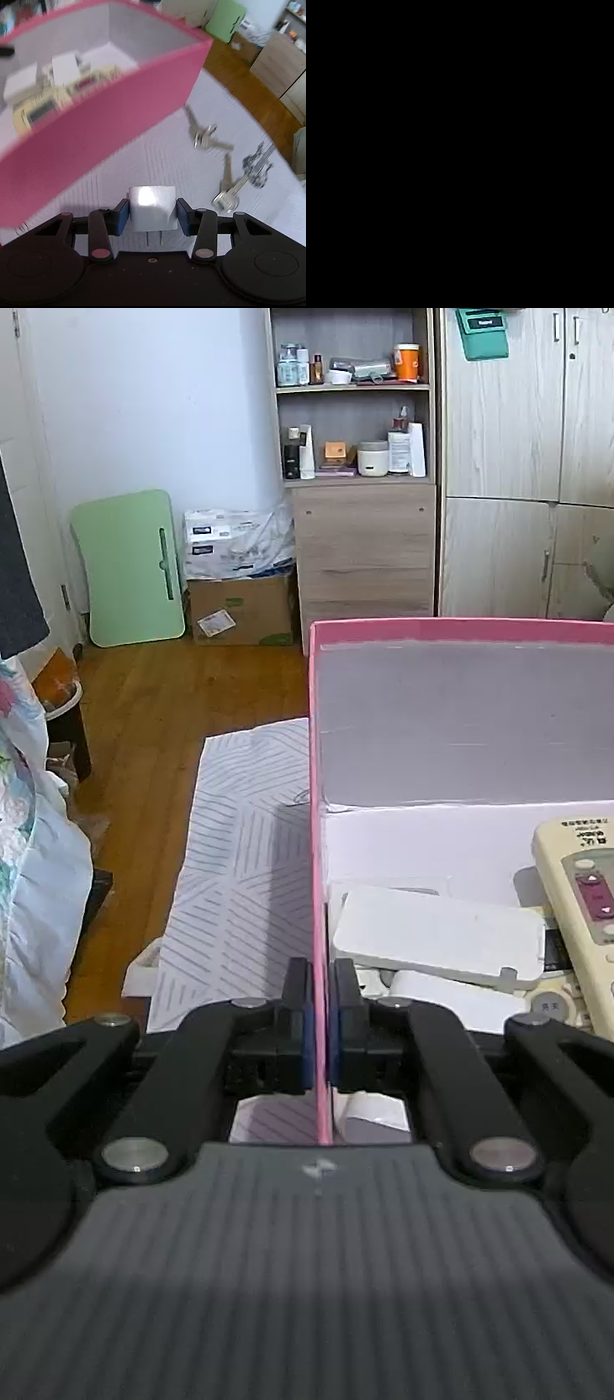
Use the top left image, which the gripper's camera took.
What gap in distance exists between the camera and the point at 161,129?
0.219m

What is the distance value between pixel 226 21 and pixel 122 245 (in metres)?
2.458

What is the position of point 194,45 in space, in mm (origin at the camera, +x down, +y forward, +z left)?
(-119, 162, -46)

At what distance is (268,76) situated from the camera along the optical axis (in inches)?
56.76

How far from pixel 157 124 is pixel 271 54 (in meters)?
1.847

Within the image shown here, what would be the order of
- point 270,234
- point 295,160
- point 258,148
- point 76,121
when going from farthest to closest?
point 295,160, point 258,148, point 76,121, point 270,234

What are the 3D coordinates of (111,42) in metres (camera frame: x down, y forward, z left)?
(-0.211, 0.278, 0.078)

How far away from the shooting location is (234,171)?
0.702 ft

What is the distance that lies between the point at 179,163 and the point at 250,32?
2036 mm

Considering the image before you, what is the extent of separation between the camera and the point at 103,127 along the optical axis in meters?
0.140

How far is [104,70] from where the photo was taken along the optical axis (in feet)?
0.682

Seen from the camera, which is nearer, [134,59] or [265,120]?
[134,59]

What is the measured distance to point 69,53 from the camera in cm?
24.3

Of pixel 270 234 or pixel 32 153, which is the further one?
pixel 32 153

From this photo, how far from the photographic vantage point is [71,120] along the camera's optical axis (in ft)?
0.341

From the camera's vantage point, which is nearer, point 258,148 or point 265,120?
point 258,148

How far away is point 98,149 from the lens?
0.538ft

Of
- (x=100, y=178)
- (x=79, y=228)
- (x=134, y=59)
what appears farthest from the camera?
(x=134, y=59)

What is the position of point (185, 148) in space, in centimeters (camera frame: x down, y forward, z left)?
(-0.6, 21.6, -4.0)

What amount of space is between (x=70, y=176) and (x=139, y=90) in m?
0.108

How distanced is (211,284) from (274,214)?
0.225 m

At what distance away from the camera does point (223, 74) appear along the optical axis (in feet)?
4.757

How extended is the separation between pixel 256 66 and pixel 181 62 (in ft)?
6.340
